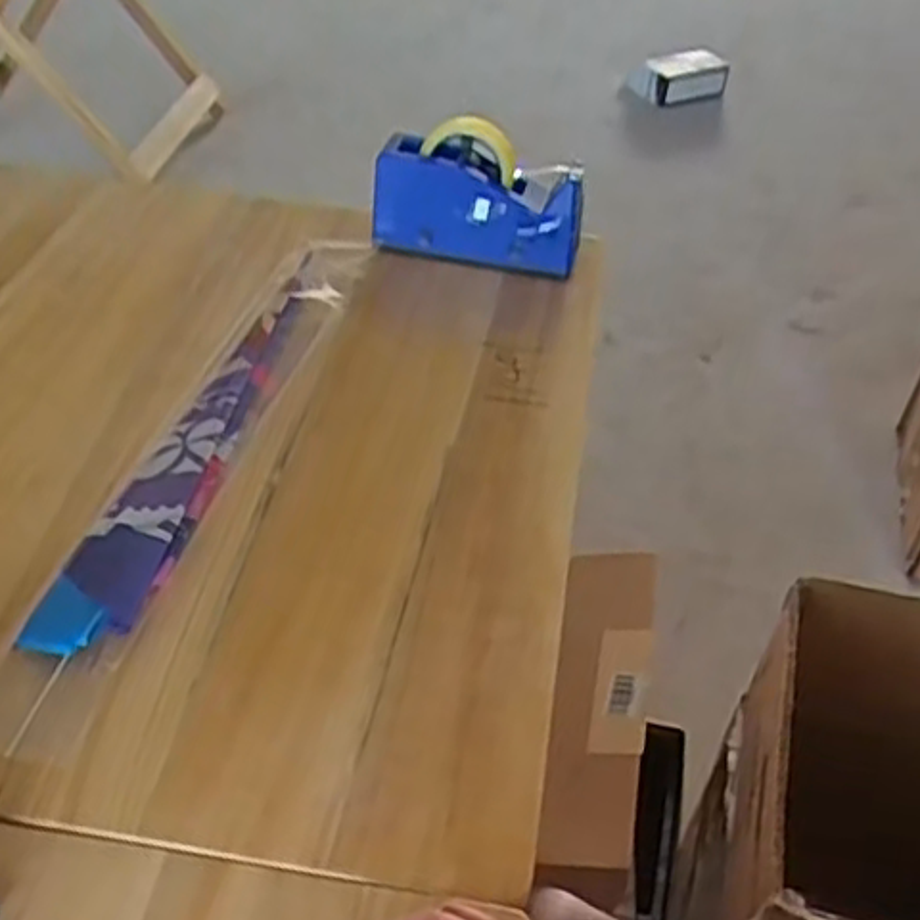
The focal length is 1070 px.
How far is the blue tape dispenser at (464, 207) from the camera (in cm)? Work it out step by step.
Opposite edges: (372, 196), (584, 196)
Actual size ≈ 20.4 cm
Size in the image = 584 - 372 = 212 px
Distance from the camera = focal length × actual size / size in the image = 1070 × 20.4 / 212 = 103.0 cm
